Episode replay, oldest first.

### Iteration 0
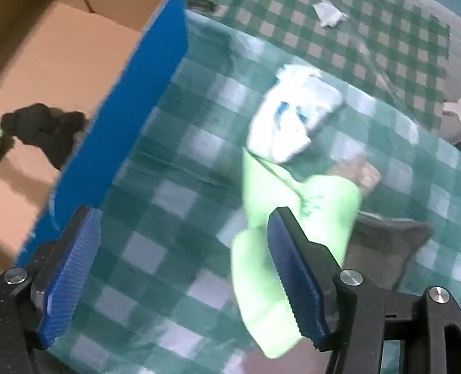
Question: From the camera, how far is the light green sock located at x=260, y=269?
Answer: 25.6 cm

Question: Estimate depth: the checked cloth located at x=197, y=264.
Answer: 29.1 cm


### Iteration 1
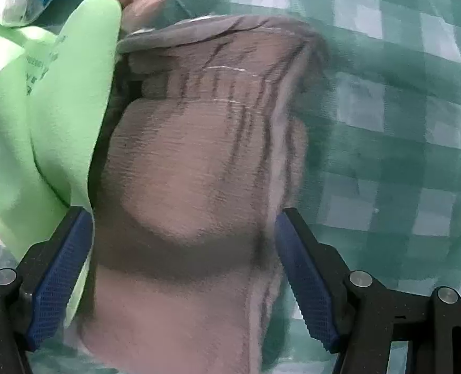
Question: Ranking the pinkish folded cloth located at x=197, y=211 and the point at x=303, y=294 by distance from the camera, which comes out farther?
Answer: the pinkish folded cloth located at x=197, y=211


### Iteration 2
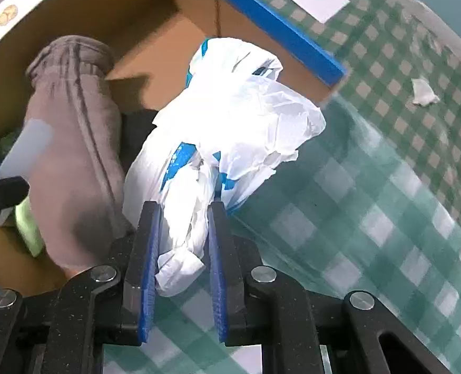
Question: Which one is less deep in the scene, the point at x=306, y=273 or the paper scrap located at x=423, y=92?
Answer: the point at x=306, y=273

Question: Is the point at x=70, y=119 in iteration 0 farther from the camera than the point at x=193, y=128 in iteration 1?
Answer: yes

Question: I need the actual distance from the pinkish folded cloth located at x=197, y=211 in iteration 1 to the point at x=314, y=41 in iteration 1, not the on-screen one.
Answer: 7.7 cm

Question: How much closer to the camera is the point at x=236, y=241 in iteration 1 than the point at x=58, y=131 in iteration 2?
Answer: 10.6 cm

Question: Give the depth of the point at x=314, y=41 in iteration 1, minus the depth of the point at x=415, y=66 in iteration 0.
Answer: -58.2 cm

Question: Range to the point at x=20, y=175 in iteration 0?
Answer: 28.2 cm

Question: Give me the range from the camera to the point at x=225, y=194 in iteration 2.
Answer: 12.7 cm

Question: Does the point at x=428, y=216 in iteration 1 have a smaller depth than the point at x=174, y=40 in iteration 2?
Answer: yes

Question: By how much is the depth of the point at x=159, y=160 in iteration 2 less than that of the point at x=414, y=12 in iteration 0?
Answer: 56.9 cm

